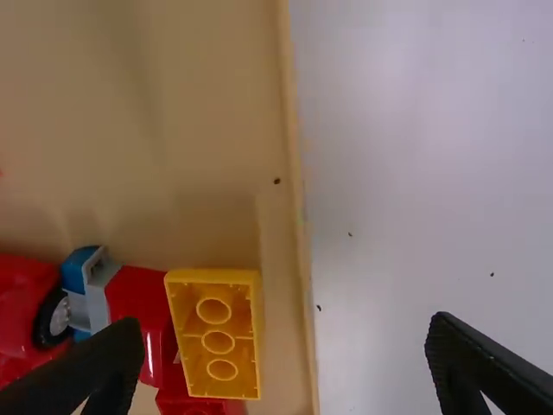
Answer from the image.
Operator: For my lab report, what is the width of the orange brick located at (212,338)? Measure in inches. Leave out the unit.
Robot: 1.3
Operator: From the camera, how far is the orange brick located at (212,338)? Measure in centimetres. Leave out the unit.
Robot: 13.7
